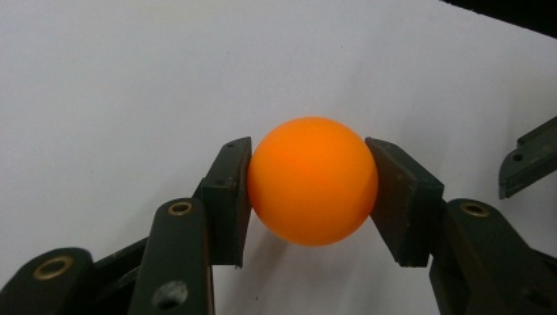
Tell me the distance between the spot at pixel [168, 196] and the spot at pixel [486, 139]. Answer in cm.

about 18.5 cm

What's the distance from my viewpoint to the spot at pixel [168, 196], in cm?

about 13.5 cm

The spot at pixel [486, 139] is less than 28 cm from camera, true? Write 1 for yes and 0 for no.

1

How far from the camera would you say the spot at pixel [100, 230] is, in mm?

about 124 mm

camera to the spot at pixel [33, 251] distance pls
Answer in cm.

about 11.7 cm

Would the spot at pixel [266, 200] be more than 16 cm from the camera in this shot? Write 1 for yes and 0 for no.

0

